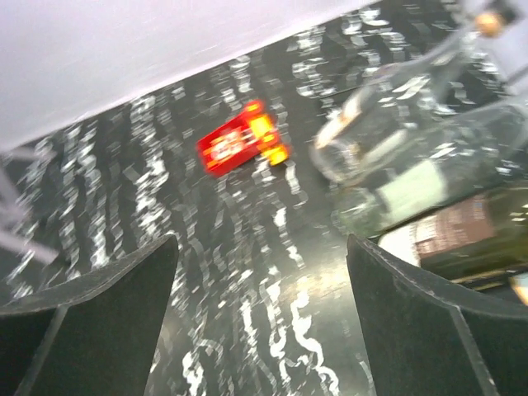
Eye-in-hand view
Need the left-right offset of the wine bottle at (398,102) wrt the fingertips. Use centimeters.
14.6 right

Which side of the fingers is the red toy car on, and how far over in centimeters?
2.2 left

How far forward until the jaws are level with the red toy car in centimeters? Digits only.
33.5

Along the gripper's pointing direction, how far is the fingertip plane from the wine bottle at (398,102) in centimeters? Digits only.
22.4

